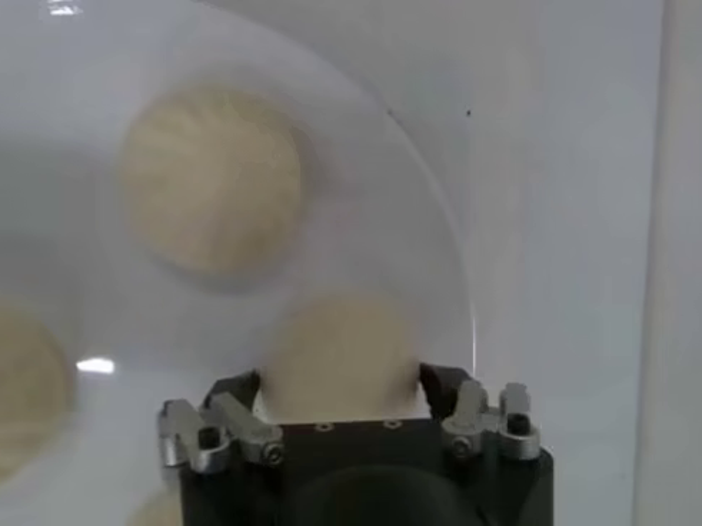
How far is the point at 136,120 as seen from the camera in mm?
202

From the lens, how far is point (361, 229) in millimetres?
245

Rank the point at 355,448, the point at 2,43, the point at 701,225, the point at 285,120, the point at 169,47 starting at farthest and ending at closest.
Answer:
the point at 701,225 > the point at 285,120 > the point at 169,47 > the point at 2,43 > the point at 355,448

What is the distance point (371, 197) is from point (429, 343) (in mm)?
87

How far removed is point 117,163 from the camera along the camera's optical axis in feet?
0.659

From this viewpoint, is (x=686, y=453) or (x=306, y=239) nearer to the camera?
(x=306, y=239)

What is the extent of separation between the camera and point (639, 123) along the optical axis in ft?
1.095

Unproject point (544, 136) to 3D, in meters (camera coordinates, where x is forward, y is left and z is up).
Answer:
(0.301, -0.119, 0.078)

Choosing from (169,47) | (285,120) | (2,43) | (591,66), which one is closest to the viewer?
(2,43)

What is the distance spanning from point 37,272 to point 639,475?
15.06 inches

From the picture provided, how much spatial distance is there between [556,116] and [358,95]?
142mm

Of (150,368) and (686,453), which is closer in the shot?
(150,368)

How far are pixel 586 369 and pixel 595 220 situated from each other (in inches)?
3.79

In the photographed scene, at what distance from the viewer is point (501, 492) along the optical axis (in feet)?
0.440

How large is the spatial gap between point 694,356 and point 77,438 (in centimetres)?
39.8

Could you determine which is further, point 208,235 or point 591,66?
point 591,66

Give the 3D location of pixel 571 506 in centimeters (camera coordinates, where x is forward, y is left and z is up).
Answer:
(30.6, -14.0, -15.6)

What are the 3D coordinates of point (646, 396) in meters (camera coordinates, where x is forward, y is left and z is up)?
(0.331, -0.201, -0.091)

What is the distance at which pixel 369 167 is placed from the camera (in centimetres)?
24.4

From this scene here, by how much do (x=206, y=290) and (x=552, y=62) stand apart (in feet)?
0.833

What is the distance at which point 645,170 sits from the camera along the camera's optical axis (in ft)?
1.100

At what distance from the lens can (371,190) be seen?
245 mm

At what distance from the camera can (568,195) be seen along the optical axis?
1.012 ft
